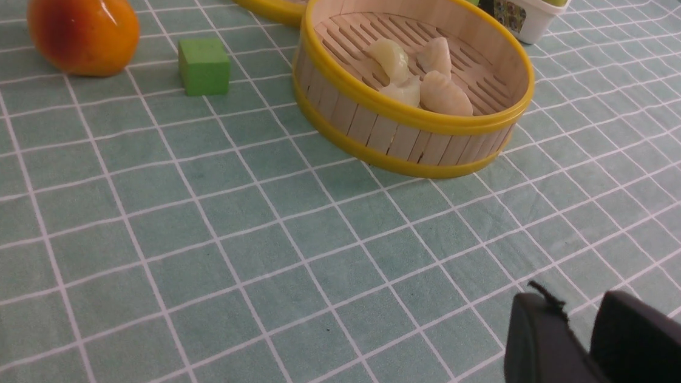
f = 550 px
i need the depth for the point at (376, 209) Answer: 44.7 cm.
How far does the point at (607, 98) sit from the point at (318, 281)? Answer: 47.7 cm.
between the point at (187, 333) and the point at (607, 98) which is further from camera Answer: The point at (607, 98).
